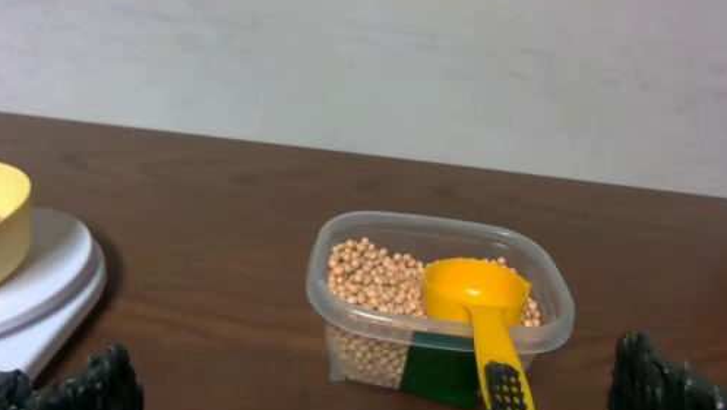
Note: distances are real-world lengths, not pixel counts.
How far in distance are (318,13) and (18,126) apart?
1.314ft

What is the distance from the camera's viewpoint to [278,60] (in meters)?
0.569

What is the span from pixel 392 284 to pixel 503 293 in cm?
7.0

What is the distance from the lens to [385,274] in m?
0.315

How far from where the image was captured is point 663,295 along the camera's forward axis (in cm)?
41.7

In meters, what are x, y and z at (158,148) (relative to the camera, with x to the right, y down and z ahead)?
(-0.246, -0.067, 0.572)

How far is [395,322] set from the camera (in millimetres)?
250

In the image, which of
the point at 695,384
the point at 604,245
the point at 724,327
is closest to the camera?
the point at 695,384

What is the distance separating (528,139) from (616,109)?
4.39 inches

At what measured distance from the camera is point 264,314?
34.4 cm

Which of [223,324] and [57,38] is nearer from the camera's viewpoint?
[223,324]

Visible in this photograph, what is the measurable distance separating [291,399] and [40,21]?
1.746 ft

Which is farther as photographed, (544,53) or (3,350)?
(544,53)

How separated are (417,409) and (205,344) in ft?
0.477

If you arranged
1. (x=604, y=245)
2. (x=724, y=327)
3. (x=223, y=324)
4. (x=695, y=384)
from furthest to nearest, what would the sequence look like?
(x=604, y=245) → (x=724, y=327) → (x=223, y=324) → (x=695, y=384)

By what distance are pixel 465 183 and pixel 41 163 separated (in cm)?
47.9

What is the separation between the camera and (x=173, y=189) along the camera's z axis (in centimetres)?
49.0

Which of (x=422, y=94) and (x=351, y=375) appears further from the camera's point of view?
(x=422, y=94)

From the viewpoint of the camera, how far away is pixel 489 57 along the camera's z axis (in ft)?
1.865

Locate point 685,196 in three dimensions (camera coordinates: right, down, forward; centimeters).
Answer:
(42.1, -1.0, 61.6)

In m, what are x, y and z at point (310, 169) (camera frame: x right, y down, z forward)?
(-0.062, -0.042, 0.565)

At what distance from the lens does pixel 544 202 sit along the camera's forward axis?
0.555 meters

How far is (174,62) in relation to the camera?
1.866 ft
